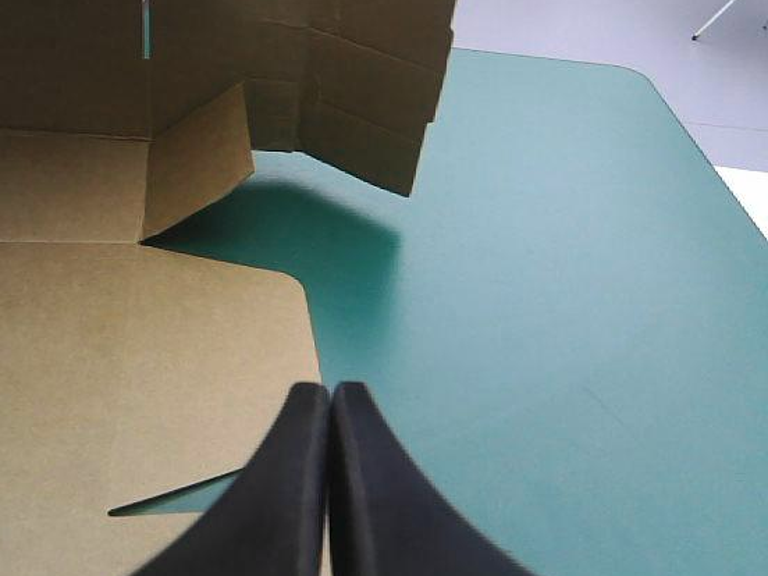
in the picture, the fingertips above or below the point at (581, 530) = above
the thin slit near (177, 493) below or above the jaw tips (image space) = below
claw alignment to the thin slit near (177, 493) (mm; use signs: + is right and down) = (-60, +117)
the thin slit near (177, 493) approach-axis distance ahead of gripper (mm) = 123
